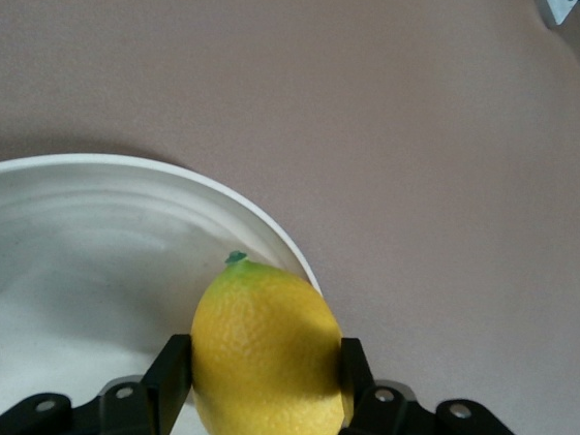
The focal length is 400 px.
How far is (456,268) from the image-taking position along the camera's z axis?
9.92 inches

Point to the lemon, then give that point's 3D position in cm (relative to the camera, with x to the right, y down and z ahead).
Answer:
(267, 355), at (-0.8, 4.7, 13.5)

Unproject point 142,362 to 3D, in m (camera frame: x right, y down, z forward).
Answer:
(-0.060, 0.059, 0.162)

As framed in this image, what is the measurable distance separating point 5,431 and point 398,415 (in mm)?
96

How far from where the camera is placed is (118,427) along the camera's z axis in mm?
92

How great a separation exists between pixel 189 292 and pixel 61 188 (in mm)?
64

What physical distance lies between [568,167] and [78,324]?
1.072ft

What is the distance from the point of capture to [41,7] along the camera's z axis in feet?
0.437

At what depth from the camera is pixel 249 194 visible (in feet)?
0.587

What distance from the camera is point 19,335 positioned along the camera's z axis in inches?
5.46

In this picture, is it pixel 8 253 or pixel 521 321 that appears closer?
pixel 8 253

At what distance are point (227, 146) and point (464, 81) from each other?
14.7cm

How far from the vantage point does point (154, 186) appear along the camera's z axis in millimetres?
148

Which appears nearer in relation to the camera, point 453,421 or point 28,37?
point 453,421

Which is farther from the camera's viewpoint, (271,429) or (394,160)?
(394,160)

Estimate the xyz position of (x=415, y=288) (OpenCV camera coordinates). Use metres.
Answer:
(0.074, 0.042, 0.238)

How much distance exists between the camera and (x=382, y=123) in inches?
8.12

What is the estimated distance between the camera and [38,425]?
0.097 meters
